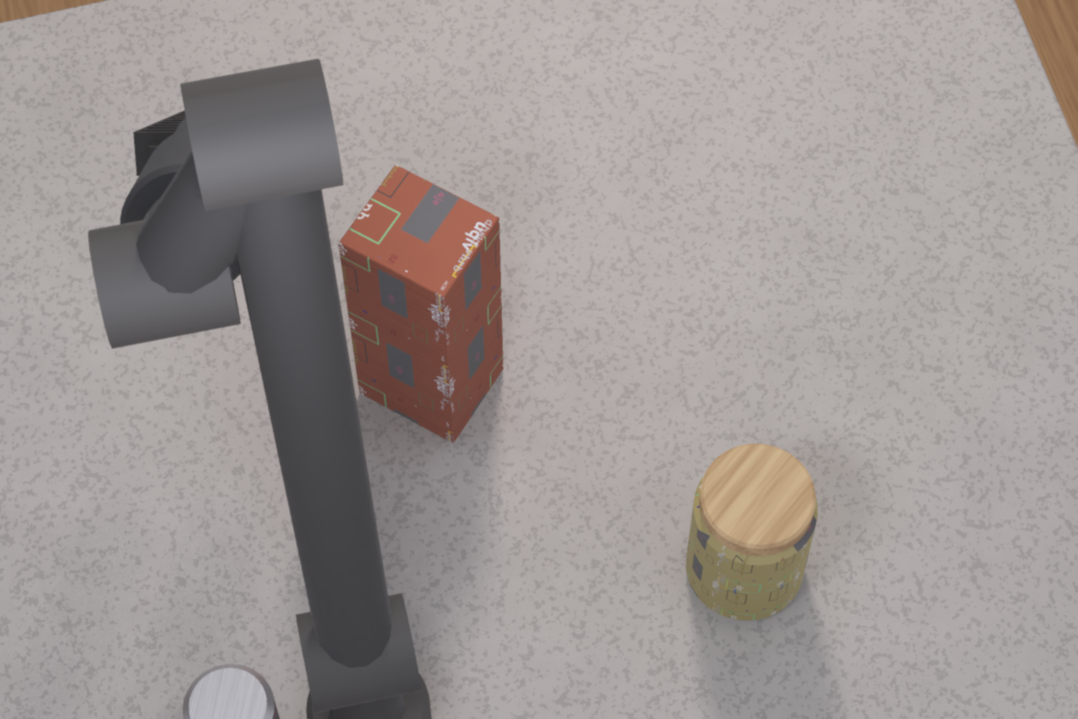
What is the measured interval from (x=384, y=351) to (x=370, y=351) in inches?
0.64

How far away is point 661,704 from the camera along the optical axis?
5.205ft

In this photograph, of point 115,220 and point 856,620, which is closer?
point 856,620

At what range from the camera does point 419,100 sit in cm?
179.6

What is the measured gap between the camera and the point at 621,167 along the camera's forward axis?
177.0cm

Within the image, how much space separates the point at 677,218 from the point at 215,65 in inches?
13.97

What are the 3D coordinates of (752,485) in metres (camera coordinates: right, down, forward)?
(0.130, 0.077, 1.527)

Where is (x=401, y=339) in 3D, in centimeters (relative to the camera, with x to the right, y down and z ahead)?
(-8.7, -1.2, 157.5)

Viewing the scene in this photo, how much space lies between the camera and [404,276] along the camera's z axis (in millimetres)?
1497

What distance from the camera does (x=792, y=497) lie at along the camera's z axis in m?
1.524

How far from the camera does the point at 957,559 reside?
1632 millimetres

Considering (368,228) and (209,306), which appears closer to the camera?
(209,306)

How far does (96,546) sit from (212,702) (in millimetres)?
228

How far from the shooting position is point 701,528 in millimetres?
1534

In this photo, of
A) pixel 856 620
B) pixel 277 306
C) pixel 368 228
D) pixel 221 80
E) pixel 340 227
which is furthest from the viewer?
pixel 340 227

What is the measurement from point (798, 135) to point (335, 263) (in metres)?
0.342

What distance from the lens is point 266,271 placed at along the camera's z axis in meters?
1.174
